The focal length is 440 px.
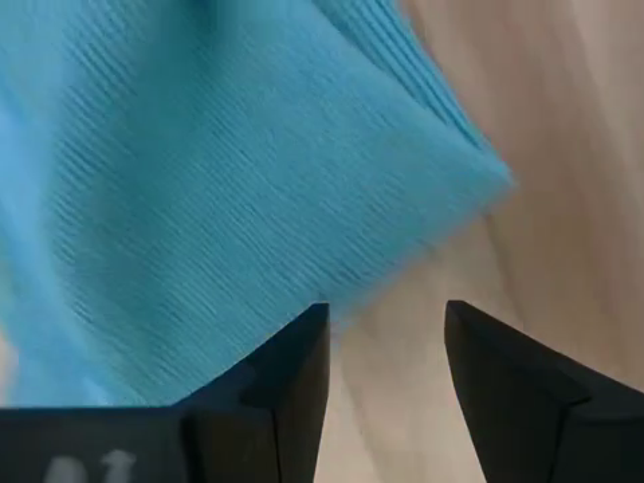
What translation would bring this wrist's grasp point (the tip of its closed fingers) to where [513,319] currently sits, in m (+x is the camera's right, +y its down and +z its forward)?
(0.034, 0.000, 0.003)

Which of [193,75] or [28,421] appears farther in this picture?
[193,75]

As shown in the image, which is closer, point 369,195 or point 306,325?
point 306,325

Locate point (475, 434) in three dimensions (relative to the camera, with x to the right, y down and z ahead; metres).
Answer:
(0.031, 0.039, 0.085)

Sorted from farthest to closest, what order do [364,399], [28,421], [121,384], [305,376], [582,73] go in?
[121,384] → [364,399] → [582,73] → [305,376] → [28,421]

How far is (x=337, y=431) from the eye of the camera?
133 millimetres

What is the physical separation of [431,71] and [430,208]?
0.034m

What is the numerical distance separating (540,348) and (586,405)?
0.021 metres

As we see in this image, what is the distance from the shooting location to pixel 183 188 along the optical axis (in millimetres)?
136

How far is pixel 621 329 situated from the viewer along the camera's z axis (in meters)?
0.104

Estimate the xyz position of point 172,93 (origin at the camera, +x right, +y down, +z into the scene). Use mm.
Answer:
(-44, -44, 131)

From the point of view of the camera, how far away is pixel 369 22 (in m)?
0.111

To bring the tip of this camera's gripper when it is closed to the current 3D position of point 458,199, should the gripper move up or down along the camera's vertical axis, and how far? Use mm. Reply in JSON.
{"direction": "up", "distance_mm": 31}

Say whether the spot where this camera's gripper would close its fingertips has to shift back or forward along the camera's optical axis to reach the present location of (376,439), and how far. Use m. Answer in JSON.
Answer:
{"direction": "forward", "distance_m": 0.020}

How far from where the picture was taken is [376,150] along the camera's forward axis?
11.5cm

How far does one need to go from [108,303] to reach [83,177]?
0.042 meters

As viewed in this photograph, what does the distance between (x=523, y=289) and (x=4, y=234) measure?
175 millimetres

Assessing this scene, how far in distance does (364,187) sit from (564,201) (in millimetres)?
50

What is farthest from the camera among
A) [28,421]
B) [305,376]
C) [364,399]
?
[364,399]

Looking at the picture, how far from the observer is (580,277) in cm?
10.5

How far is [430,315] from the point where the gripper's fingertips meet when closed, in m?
0.017

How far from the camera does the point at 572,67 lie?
99mm

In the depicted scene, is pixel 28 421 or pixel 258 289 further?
pixel 258 289

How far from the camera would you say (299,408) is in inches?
2.78

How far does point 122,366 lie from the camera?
15.1 centimetres

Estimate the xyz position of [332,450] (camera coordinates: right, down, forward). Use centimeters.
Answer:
(0.3, 6.5, 13.4)
